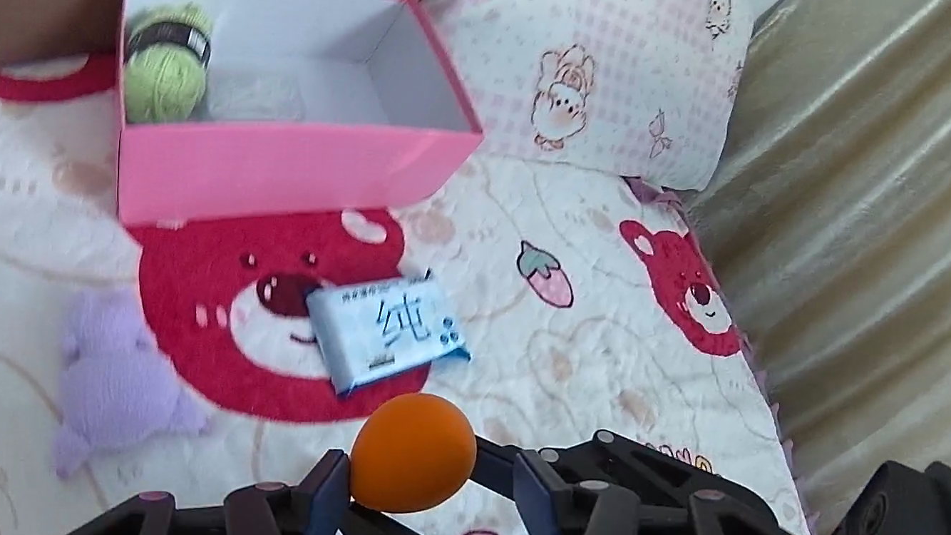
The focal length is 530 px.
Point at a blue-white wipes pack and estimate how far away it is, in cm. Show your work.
Position in the image: (386, 333)
Edges: (372, 283), (400, 373)
Apparent size = √((400 - 372)² + (373 - 283)²) = 94 px
Actual size ≈ 7.4 cm
Distance from the camera = focal length × actual size / apparent size = 530 × 7.4 / 94 = 41.7 cm
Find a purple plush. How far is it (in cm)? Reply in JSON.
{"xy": [118, 383], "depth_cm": 27.5}
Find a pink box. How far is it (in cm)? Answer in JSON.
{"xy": [282, 169], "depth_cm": 36.7}
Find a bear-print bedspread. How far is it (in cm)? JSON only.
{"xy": [567, 354], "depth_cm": 51.5}
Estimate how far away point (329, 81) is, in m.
0.51
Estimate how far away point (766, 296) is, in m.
0.93
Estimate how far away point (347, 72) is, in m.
0.53
